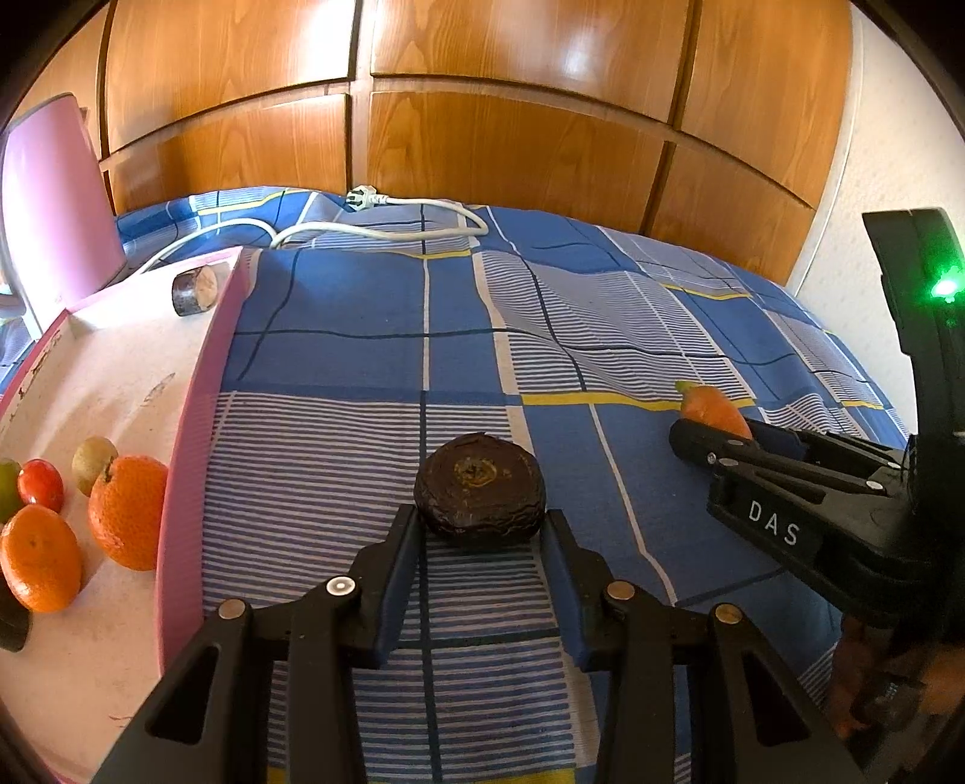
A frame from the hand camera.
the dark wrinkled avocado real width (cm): 4.3
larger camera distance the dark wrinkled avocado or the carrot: carrot
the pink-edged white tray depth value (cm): 10.8
